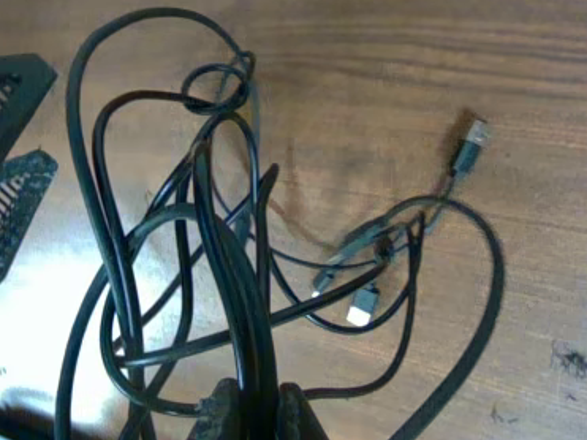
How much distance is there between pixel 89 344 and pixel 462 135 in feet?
1.10

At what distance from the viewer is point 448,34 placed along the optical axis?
0.30 metres

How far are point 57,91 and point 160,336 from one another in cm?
21.4

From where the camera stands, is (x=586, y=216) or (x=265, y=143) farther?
(x=265, y=143)

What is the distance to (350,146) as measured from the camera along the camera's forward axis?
0.33m

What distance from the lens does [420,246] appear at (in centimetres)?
32.0

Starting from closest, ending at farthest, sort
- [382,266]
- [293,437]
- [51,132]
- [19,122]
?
[293,437]
[19,122]
[382,266]
[51,132]

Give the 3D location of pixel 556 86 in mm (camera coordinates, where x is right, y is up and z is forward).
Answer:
(142, 73, 285)

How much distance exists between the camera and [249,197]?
0.35 metres

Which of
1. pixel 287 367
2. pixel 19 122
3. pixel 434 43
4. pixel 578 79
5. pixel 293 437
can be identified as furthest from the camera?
pixel 287 367

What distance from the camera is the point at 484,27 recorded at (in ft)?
0.96

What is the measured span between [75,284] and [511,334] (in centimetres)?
33.4

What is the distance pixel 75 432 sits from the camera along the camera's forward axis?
44.8 cm

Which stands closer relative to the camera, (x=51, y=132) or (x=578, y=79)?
(x=578, y=79)

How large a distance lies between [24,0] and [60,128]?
0.11 m

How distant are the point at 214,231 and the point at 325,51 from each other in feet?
0.82

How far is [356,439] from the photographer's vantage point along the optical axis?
353 mm

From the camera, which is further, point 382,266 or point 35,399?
point 35,399

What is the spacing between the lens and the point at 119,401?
16.69 inches

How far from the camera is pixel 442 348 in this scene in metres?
0.33

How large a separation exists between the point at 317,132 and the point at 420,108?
0.07 meters

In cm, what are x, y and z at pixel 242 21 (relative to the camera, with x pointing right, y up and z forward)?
(-3.4, 13.3, 34.3)

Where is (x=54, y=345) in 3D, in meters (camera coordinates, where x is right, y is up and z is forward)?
(-0.211, -0.111, 0.442)
